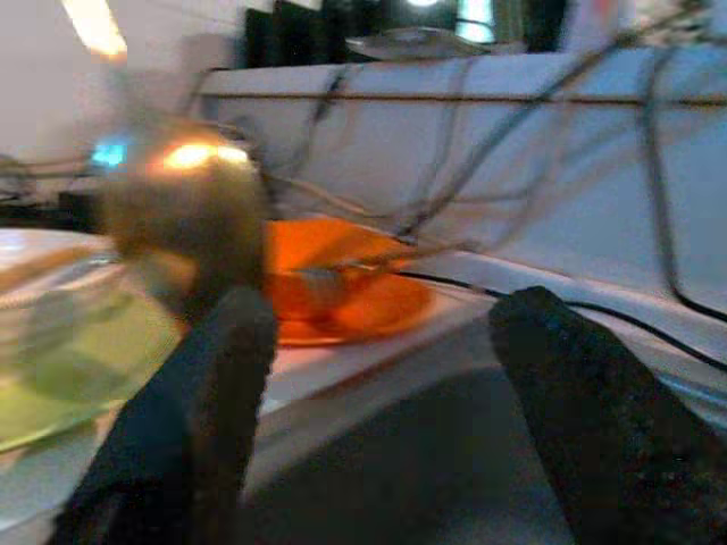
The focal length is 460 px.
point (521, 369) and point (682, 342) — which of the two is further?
point (682, 342)

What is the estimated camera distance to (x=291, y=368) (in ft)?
1.01

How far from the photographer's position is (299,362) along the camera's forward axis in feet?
1.03

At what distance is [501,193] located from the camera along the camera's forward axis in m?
0.45

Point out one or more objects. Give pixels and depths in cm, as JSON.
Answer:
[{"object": "orange plate", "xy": [340, 284], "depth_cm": 30.5}]

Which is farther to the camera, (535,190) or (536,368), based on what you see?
(535,190)

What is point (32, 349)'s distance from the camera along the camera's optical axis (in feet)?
0.75

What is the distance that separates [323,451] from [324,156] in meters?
0.44

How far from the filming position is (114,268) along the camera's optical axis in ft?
0.83

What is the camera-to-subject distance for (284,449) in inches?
9.05

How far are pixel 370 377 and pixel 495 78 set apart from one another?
30.2 centimetres

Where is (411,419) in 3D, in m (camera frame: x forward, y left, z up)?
(0.297, -0.033, -0.100)

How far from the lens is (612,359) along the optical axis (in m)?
0.07

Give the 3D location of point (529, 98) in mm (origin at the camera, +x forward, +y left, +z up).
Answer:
(407, -152, 152)

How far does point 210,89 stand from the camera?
0.79 meters

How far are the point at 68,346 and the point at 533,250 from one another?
1.268 ft

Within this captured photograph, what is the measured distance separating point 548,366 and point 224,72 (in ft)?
2.62

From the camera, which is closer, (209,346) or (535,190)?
(209,346)
